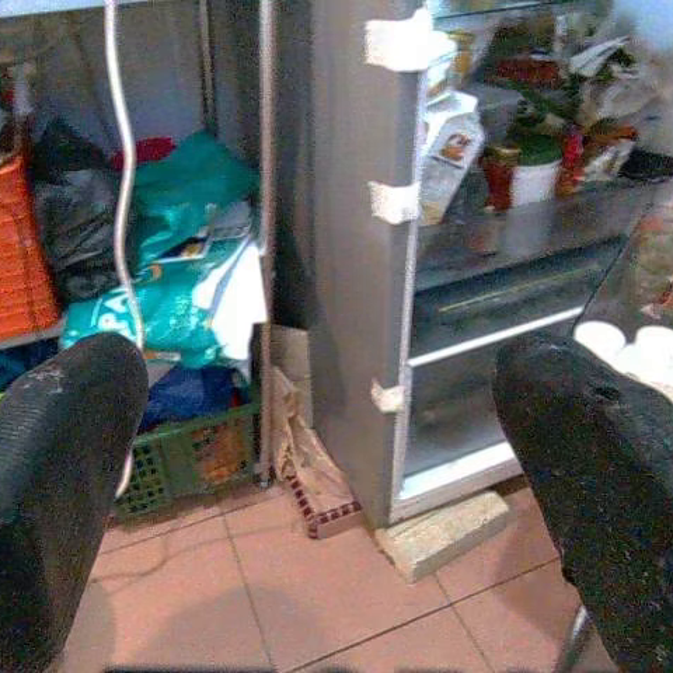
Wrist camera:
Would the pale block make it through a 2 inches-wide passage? no
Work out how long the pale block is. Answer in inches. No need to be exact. 8
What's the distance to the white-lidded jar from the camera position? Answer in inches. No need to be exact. 30
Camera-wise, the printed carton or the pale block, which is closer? printed carton
